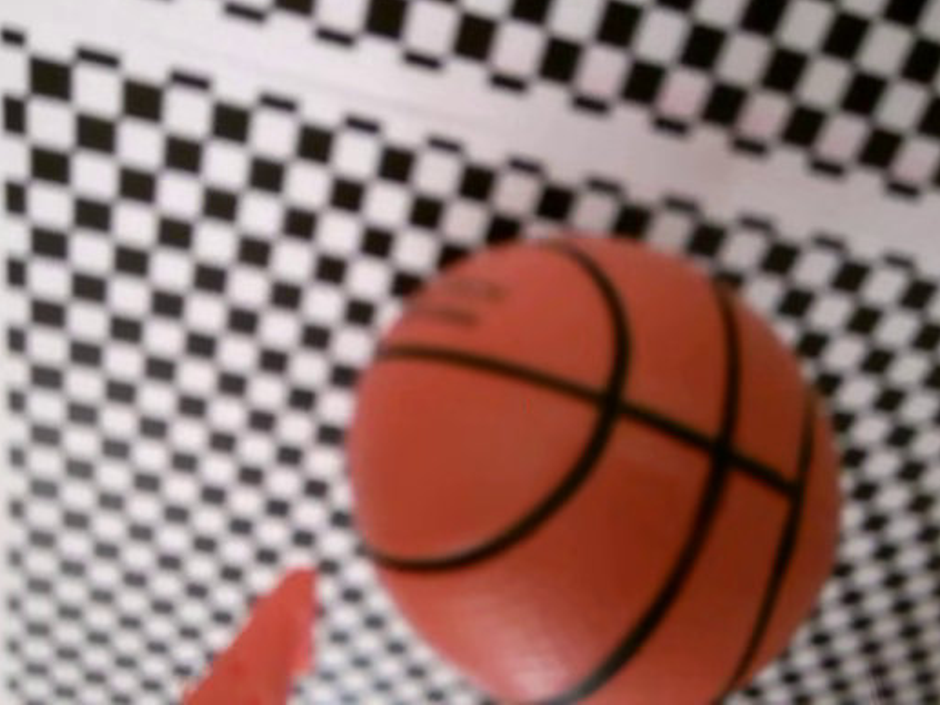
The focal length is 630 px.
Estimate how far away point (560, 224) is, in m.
0.106
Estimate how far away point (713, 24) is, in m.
0.094
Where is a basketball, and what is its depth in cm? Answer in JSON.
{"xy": [594, 478], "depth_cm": 5.9}
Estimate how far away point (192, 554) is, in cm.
13.5
